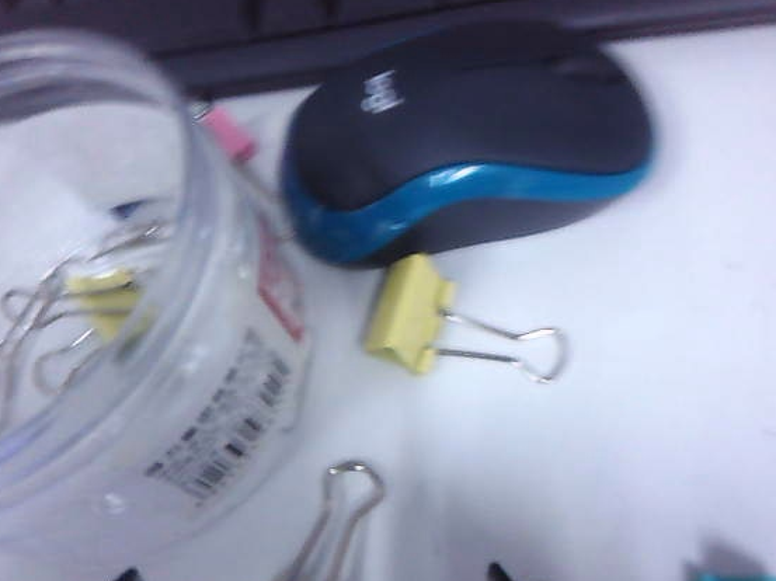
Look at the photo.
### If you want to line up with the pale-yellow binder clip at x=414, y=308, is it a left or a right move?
The answer is right.

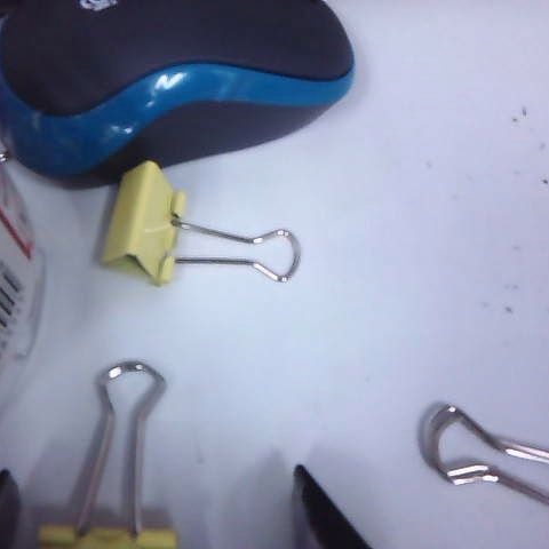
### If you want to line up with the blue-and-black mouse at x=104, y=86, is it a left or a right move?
The answer is left.

